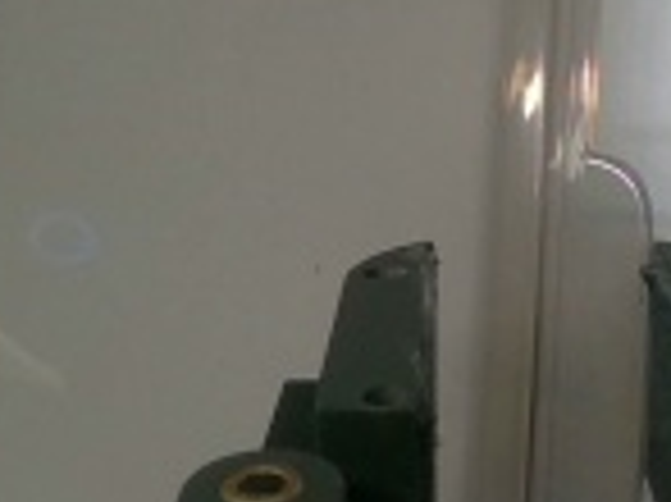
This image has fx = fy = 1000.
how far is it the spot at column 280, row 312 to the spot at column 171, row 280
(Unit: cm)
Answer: 3.1 centimetres
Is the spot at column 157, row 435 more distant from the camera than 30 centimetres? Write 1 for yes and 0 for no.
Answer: 0
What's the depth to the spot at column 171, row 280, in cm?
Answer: 16.3 centimetres
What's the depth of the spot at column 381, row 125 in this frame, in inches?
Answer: 5.1 inches
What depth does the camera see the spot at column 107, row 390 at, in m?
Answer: 0.170 metres
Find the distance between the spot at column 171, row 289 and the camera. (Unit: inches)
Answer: 6.4 inches
